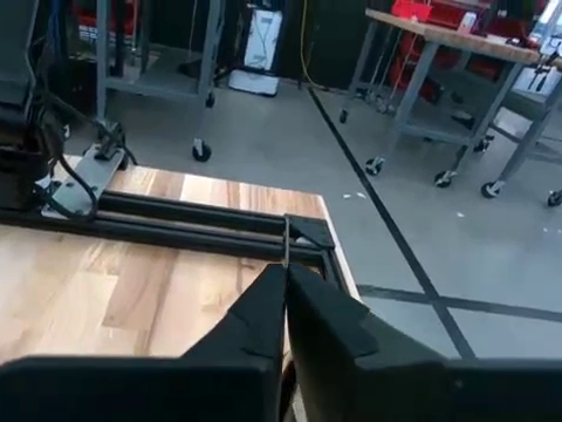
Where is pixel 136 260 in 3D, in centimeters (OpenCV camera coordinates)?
(-16.1, 5.5, 40.7)

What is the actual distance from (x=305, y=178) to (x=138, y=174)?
1990 mm

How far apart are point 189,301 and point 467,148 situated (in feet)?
9.630

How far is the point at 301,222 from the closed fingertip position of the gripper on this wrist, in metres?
0.409

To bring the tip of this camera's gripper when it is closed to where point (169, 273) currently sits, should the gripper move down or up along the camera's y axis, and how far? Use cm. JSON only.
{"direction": "down", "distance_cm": 4.9}

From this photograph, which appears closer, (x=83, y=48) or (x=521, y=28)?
(x=83, y=48)

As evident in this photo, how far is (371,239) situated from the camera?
2.083 m

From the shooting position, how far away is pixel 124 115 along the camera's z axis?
2.675m

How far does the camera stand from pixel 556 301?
2.008 meters

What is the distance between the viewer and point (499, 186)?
2.981 m

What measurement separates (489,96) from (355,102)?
177.0 cm

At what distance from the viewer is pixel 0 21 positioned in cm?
34.0

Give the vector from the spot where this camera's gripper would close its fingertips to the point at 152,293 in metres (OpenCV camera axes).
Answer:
(-0.131, 0.065, 0.264)

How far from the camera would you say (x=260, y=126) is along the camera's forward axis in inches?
123.60

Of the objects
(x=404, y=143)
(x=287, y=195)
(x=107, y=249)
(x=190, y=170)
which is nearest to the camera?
(x=107, y=249)

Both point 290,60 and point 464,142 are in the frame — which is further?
point 290,60

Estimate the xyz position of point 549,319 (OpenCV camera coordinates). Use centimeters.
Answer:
(124.6, 50.6, 187.1)

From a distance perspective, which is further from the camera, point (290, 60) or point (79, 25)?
point (290, 60)

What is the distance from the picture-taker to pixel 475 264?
2.124 metres

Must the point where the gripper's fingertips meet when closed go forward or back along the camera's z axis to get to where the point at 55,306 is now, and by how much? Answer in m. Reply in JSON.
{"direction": "forward", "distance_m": 0.221}

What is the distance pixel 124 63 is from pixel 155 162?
760 millimetres

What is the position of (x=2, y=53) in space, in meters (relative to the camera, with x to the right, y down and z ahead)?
(-0.266, -0.151, 0.336)

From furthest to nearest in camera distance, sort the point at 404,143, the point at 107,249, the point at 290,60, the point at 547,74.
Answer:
the point at 290,60 > the point at 404,143 > the point at 547,74 > the point at 107,249

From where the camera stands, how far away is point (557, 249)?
8.208ft

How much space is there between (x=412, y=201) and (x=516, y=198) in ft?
3.442

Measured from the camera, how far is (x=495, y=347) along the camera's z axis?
1.618m

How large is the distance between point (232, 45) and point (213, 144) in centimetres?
170.9
